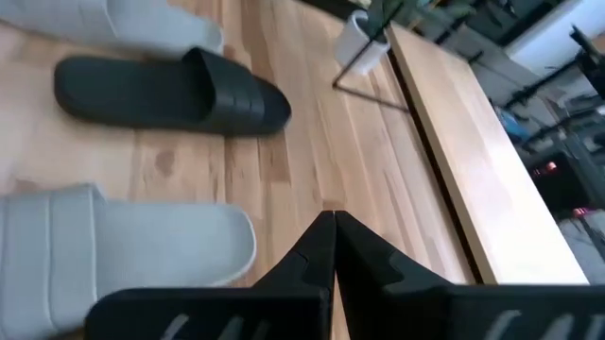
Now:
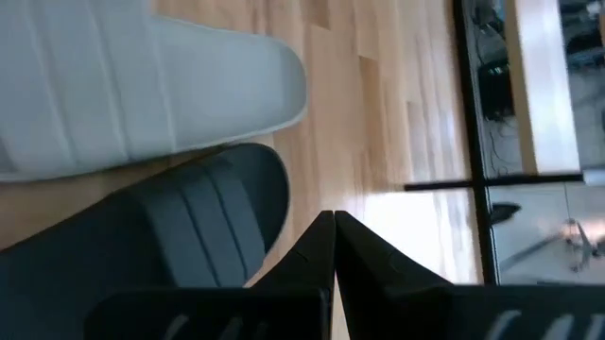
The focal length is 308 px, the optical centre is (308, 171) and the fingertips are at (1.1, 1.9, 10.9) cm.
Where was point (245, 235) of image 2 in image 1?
out of view
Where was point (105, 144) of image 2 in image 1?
[32, 320]
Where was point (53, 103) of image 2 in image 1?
out of view
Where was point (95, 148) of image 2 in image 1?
[22, 323]
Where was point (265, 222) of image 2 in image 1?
out of view
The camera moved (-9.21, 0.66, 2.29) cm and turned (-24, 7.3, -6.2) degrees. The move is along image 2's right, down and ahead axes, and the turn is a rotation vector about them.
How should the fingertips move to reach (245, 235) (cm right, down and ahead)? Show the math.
Match in image 1: out of view, so can't triangulate
Estimated depth ≈ 20.4 cm
Right of the camera = (x − centre x) × depth / focal length = (245 − 308) × 20.4 / 308 = -4.2 cm
Down from the camera = (y − centre y) × depth / focal length = (235 − 171) × 20.4 / 308 = 4.2 cm
From the fingertips = (right, down, depth) − fingertips = (-4.2, 4.2, 20.4) − (1.1, 1.9, 10.9) = (-5.3, 2.3, 9.5) cm
Between the fingers? no
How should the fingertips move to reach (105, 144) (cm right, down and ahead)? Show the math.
Match in image 1: (32, 320)
Lens distortion: small
Without the rotation = (32, 320) rotated by (24, -7.3, 6.2) degrees = (-25, 157)
Parallax in x = -25 − 105 = -130 px
Pixels from centre = -25 − 308 = -333 px
Depth = (focal length × move right − pixels from centre × move ahead) / parallax = (308 × (-9.21) − (-333) × 2.29) / (-130) = (-2836.68 − (-762.57)) / (-130) = -2074.11 / (-130) = 16.0 cm
Right of the camera ≈ -10.7 cm
Down from the camera ≈ -1.4 cm
From the fingertips = (right, down, depth) − fingertips = (-10.7, -1.4, 16.0) − (1.1, 1.9, 10.9) = (-11.8, -3.3, 5.1) cm
Between the fingers? no
